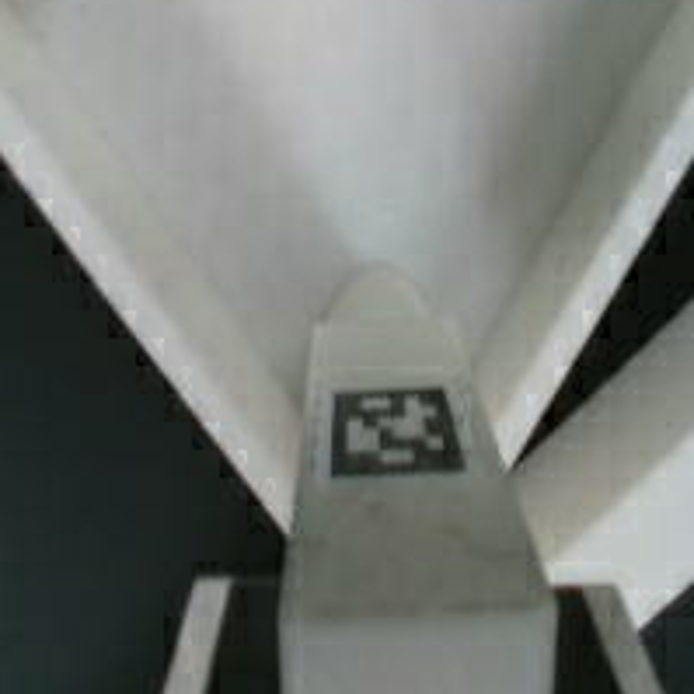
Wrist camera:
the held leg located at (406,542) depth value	6.7 centimeters.
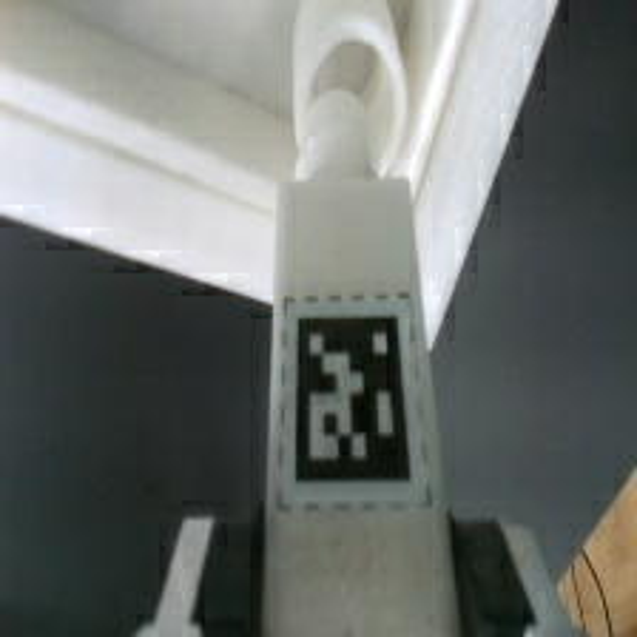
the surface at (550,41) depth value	15.9 centimeters.
